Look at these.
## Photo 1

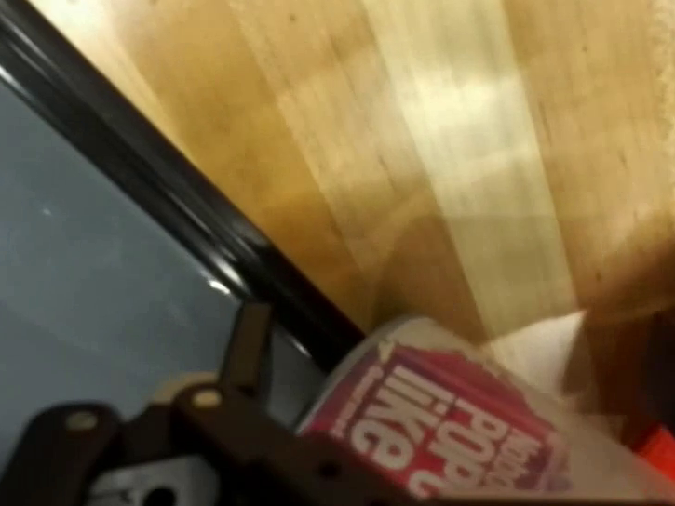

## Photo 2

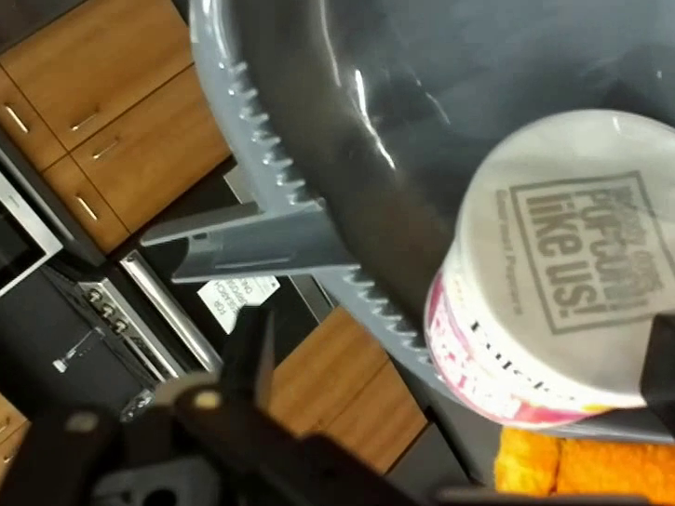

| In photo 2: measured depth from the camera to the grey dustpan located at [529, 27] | 21.9cm. |
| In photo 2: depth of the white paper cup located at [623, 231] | 18.1cm. |
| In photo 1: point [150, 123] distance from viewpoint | 16.5cm. |
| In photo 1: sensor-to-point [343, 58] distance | 15.2cm. |
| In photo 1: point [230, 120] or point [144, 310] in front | Point [230, 120]. |
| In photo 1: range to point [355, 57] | 15.2cm. |
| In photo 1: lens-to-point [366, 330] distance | 20.3cm. |
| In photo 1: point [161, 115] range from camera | 16.4cm. |
